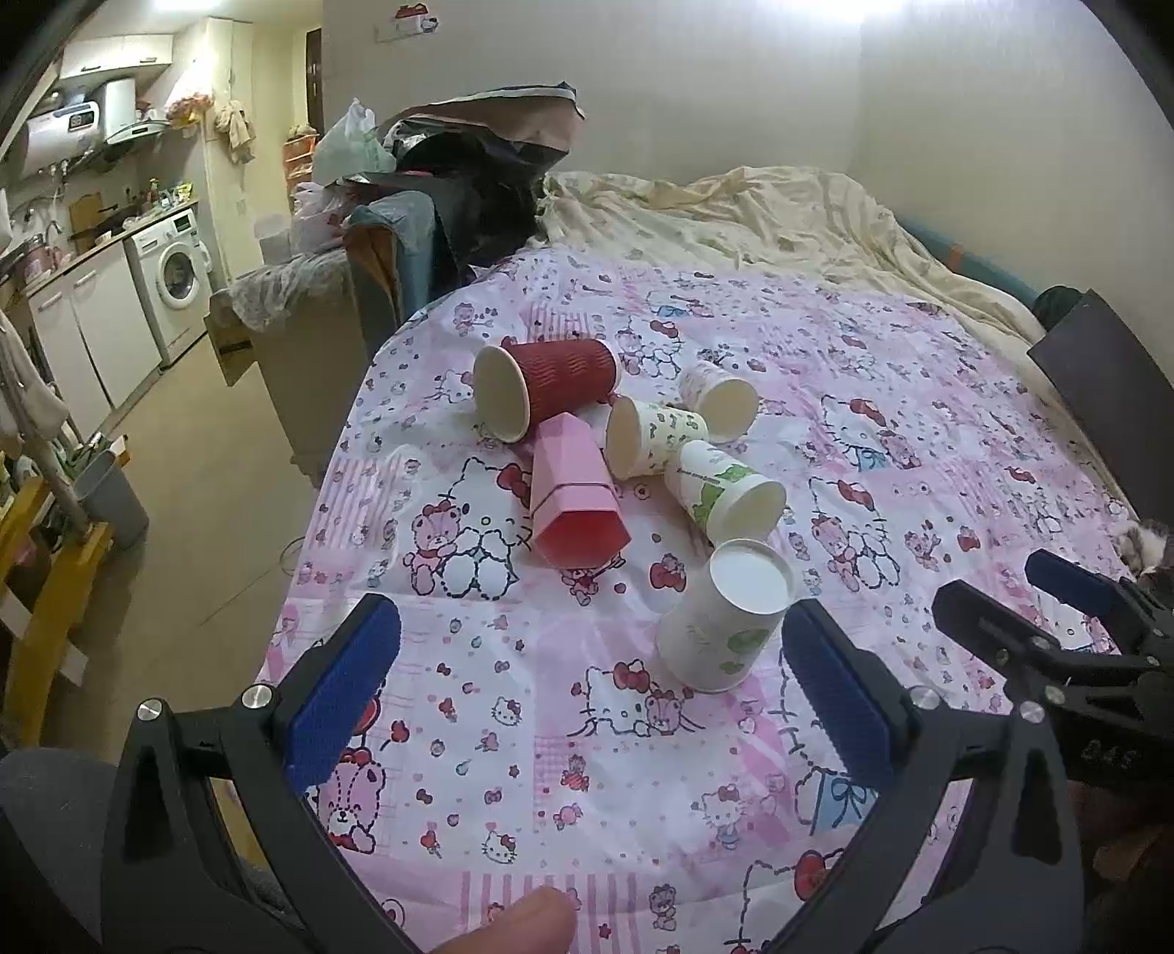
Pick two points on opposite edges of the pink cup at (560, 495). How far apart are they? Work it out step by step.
Physical size ≈ 5.8 cm
Edges: (532, 505), (610, 479)
Size in pixels = √((610 - 532)² + (505 - 479)²) = 82 px
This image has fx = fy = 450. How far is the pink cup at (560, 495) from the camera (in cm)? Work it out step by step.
Distance = focal length · physical size / size in pixels = 450 · 5.8 / 82 = 31.8 cm
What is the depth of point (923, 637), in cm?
27.3
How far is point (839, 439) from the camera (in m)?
0.460
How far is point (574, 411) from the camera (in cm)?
45.0
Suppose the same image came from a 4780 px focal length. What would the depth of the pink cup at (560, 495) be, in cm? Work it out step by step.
Distance = focal length · physical size / size in pixels = 4780 · 5.8 / 82 = 338.1 cm
